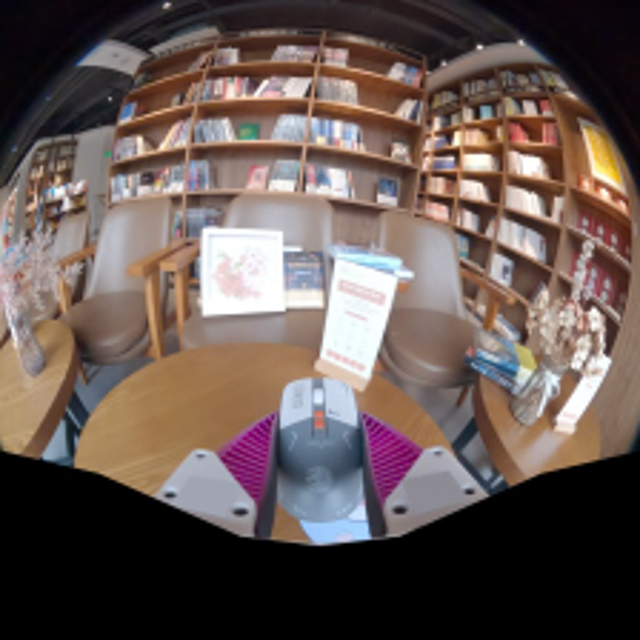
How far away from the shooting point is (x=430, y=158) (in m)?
2.883

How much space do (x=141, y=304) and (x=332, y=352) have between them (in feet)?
2.594

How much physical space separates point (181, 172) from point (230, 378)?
5.896 feet

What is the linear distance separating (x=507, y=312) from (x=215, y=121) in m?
3.014

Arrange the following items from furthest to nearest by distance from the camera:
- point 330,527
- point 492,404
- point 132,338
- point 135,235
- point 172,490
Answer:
point 135,235 → point 132,338 → point 492,404 → point 330,527 → point 172,490

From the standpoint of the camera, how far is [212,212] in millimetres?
1588

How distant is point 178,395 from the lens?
0.355 meters

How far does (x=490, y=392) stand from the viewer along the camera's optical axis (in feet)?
1.480

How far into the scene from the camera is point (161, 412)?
31.4cm

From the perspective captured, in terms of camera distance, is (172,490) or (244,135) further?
(244,135)

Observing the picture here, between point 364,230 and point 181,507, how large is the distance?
218.3 centimetres

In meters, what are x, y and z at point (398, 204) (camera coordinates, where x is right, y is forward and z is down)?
(0.668, 1.901, -0.977)

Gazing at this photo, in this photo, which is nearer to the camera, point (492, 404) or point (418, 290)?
point (492, 404)

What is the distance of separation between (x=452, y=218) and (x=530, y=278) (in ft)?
4.300

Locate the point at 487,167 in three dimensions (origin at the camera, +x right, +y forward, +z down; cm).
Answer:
(173.7, 176.5, -158.0)

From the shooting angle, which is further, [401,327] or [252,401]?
[401,327]

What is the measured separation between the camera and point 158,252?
0.704 metres

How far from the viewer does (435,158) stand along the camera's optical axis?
2706 mm

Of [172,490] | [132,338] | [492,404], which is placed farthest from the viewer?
[132,338]

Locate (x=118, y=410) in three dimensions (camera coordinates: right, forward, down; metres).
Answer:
(-0.334, 0.286, 0.151)

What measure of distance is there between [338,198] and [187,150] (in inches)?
47.35

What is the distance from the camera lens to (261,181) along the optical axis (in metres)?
1.705

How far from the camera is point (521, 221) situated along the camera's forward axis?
1.615m
